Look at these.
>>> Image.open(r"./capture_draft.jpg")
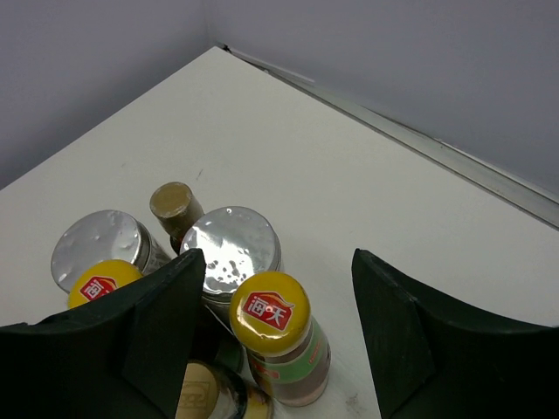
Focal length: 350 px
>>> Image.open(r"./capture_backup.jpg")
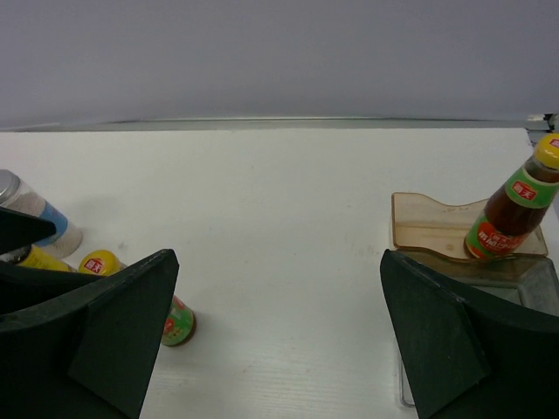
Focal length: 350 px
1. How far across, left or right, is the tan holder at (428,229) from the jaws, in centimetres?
right by 20.5
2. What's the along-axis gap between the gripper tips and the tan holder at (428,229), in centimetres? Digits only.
20.3
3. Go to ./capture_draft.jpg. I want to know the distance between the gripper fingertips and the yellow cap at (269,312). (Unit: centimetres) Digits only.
2.5
